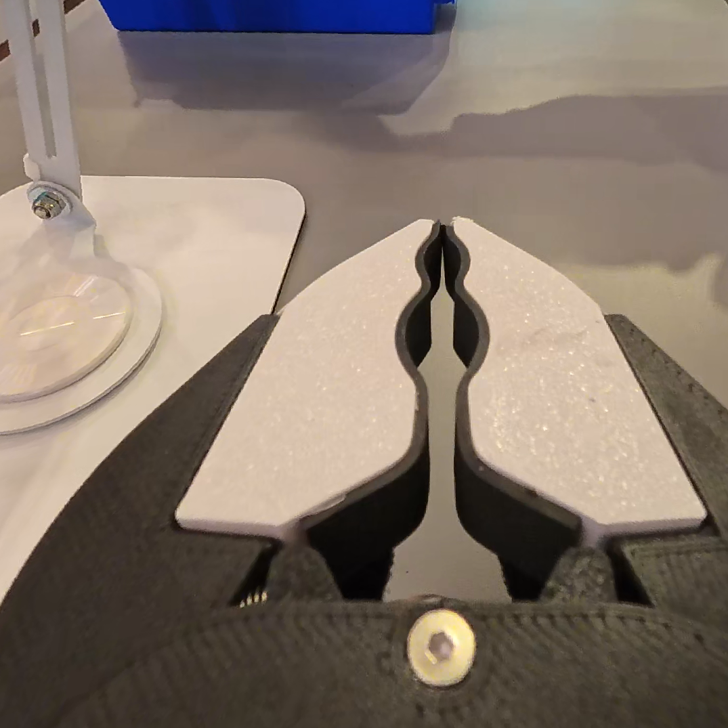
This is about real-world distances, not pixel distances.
point (448,554) distance from point (475,528)	4 inches
closer: point (448,554) or point (229,370)	point (229,370)
depth at point (38,209)	11 inches
point-to-point distance point (563,217)–point (229,370)	9 inches
depth to point (322,250)	11 inches
shallower of point (563,217) and point (475,528)	point (475,528)
